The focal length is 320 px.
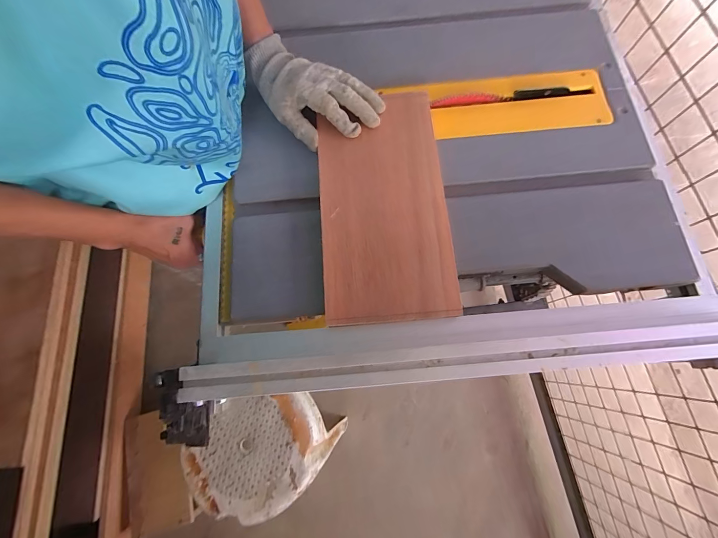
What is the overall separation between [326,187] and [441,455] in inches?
41.37

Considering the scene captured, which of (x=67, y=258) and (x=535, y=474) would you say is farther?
(x=535, y=474)

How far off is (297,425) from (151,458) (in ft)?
2.13

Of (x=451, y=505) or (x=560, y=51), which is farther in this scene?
(x=451, y=505)

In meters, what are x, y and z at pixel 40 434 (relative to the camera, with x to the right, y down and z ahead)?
(-0.782, 0.406, 0.789)

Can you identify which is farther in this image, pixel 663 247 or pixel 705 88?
pixel 705 88

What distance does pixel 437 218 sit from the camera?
38.5 cm

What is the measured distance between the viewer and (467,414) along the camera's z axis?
111.1cm

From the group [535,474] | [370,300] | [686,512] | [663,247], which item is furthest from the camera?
[535,474]

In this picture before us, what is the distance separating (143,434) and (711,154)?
5.044 ft

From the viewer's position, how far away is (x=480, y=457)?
1.07 m

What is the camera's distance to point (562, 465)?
99.9 centimetres

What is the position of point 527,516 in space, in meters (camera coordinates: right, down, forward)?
(0.534, 0.784, 1.016)

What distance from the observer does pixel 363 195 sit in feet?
1.31

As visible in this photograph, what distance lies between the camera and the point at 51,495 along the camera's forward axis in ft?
2.57

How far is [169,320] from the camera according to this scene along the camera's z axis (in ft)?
4.18

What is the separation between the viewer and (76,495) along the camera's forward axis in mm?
877

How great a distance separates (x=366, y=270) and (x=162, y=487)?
3.661 feet

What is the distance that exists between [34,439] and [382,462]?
3.113ft

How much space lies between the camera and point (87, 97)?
22.0 centimetres

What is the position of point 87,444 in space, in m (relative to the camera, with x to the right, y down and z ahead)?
(-0.781, 0.503, 0.922)

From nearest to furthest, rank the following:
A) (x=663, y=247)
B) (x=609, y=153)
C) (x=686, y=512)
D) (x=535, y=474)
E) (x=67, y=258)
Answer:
(x=663, y=247) < (x=609, y=153) < (x=686, y=512) < (x=67, y=258) < (x=535, y=474)

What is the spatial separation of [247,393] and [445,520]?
1086 mm
